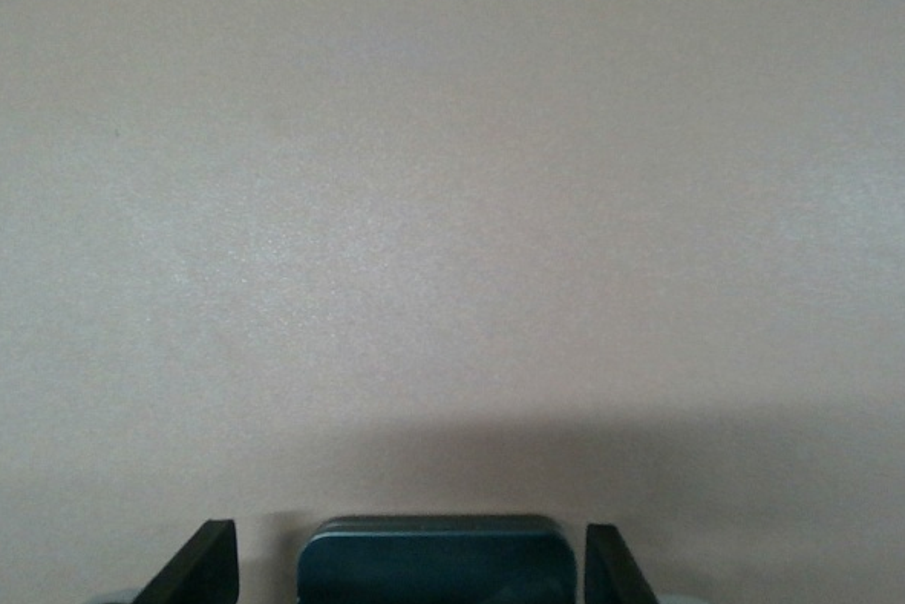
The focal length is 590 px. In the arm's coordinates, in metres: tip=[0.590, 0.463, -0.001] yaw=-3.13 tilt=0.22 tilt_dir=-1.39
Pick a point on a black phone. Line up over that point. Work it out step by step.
Black phone: pixel (438, 595)
Going straight down, the gripper lands at: (416, 538)
Gap right in the picture: about 0.007 m
Gap up in the picture: about -0.011 m
Picture right, in the arm's axes = (cos(yaw), sin(yaw)) = (cos(-3.13), sin(-3.13)) = (-1.000, -0.012)
Picture up, in the arm's axes = (-sin(yaw), cos(yaw)) = (0.012, -1.000)
Move = gap right * picture right + gap up * picture up = 0.007 * (-1.000, -0.012) + (-0.011) * (0.012, -1.000) = (-0.007, 0.011) m
Target = tip + move = (0.590, 0.463) + (-0.007, 0.011) = (0.583, 0.474) m
Distance to move = sqrt((-0.007)^2 + 0.011^2) = 0.013 m
Lined up to begin with (within 0.02 m)? 0.013 < 0.02, so yes
